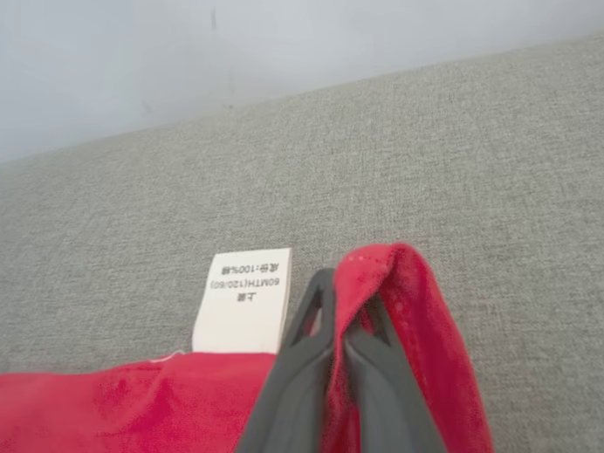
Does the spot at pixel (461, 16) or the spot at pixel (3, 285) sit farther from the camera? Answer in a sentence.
In this photo, of the spot at pixel (461, 16) and the spot at pixel (3, 285), the more distant one is the spot at pixel (461, 16).

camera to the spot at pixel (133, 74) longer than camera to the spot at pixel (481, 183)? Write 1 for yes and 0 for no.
1

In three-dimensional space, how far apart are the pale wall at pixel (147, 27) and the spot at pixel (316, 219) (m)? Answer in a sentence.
The direct distance between the pale wall at pixel (147, 27) and the spot at pixel (316, 219) works out to 0.346 metres.

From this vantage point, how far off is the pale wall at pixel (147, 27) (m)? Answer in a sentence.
Along the camera's viewing axis, the pale wall at pixel (147, 27) is 0.435 metres out.

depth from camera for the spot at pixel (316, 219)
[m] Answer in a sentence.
From the viewpoint of this photo, the spot at pixel (316, 219) is 0.181 metres away.

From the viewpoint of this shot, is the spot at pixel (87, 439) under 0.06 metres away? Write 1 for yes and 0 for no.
0

